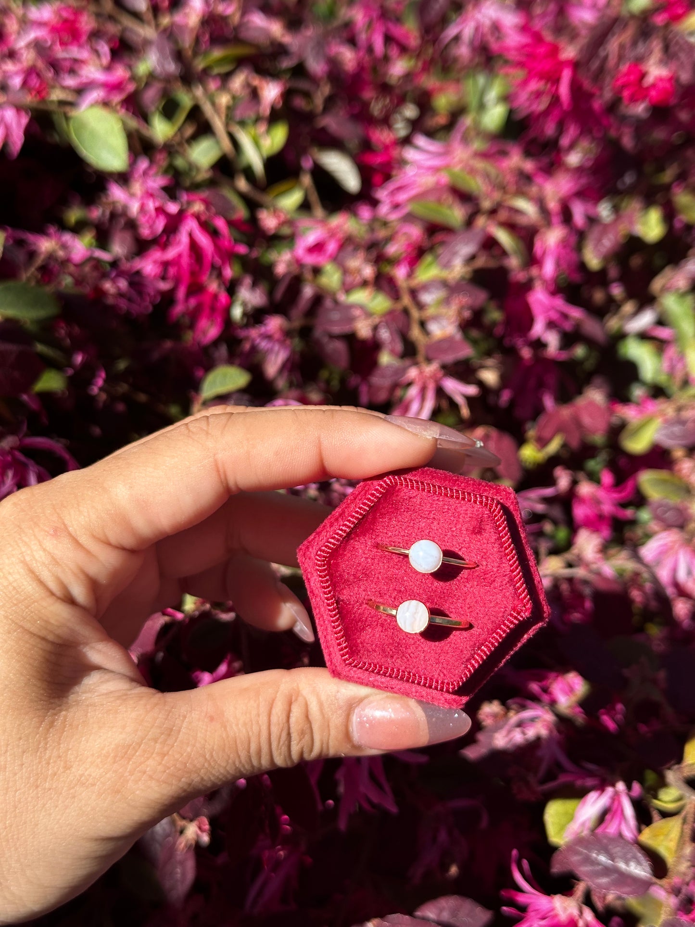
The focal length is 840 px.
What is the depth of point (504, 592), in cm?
18.6
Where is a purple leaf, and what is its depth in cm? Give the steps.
Pixel: (605, 864)
Edges: (557, 852), (652, 876)
Apparent size = sqrt((652 - 557)^2 + (876 - 852)^2) = 98 px
True size: about 2.4 cm
Depth = focal length * true size / apparent size = 840 * 2.4 / 98 = 20.6 cm
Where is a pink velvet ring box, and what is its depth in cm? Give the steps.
Pixel: (444, 590)
Edges: (310, 599), (537, 569)
Apparent size = sqrt((537 - 310)^2 + (599 - 569)^2) = 229 px
True size: about 5.1 cm
Depth = focal length * true size / apparent size = 840 * 5.1 / 229 = 18.7 cm
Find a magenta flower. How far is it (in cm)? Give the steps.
Pixel: (195, 265)
Edges: (188, 193), (203, 343)
Apparent size = sqrt((203 - 188)^2 + (343 - 193)^2) = 151 px
True size: about 5.3 cm
Depth = focal length * true size / apparent size = 840 * 5.3 / 151 = 29.5 cm
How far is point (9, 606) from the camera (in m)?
0.179
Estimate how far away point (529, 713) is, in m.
0.247
